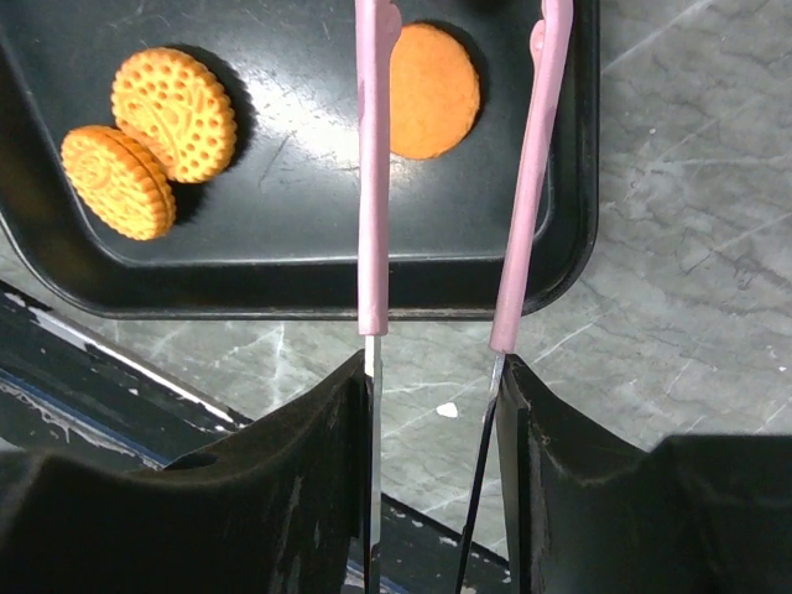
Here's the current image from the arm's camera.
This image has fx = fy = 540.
Is there more horizontal room between the dotted orange round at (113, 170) and the left edge of the photo than between it and the right edge?
Answer:
No
Scanning the gripper right-to-left across the camera view, does it line up with the round orange cookie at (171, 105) after or before crossing where it is now?
Answer:
After
In standard image coordinates, is the x value of the dotted orange round less than half the image width?
Answer:
Yes
